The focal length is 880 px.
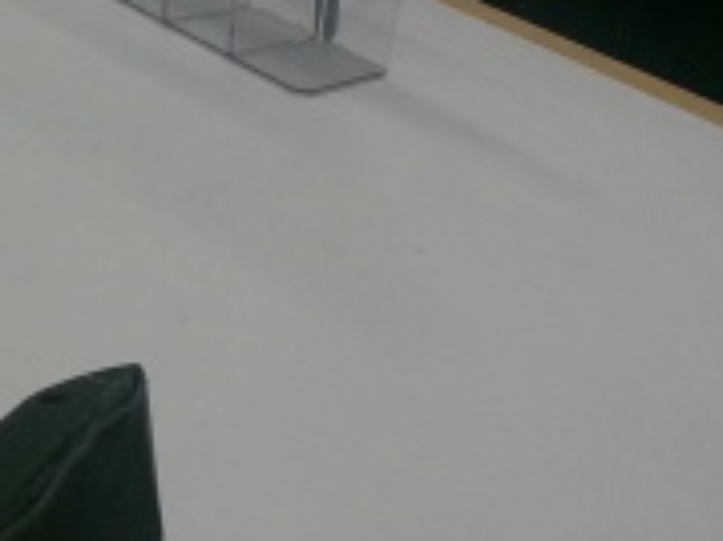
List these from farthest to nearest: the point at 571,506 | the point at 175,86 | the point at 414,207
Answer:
the point at 175,86, the point at 414,207, the point at 571,506

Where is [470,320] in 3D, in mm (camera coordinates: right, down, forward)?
(32, 15, 256)

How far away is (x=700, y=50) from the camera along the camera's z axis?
168.7 cm

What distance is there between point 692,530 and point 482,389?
64 millimetres

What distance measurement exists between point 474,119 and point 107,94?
150 millimetres

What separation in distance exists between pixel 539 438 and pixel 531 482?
1.6 centimetres

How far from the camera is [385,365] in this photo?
0.764 feet

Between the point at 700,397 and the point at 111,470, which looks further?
the point at 700,397

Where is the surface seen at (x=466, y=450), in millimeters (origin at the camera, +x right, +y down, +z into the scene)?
(26, 44, 210)

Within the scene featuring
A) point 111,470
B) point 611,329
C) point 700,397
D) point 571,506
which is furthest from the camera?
point 611,329

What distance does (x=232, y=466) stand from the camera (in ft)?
0.636

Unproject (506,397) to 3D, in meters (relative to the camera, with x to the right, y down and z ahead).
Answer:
(0.039, 0.034, 0.229)

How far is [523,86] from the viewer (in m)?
0.428

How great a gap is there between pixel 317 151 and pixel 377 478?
16.3cm

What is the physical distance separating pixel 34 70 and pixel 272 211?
0.400 ft

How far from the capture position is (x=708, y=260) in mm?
314

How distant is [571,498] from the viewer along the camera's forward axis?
0.201 meters

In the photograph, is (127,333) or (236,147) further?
(236,147)

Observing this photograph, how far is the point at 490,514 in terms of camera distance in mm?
193

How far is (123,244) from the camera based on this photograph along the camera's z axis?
259 mm

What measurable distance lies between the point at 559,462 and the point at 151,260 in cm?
12.7

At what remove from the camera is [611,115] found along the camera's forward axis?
419 mm

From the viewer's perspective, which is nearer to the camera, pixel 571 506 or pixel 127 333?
pixel 571 506
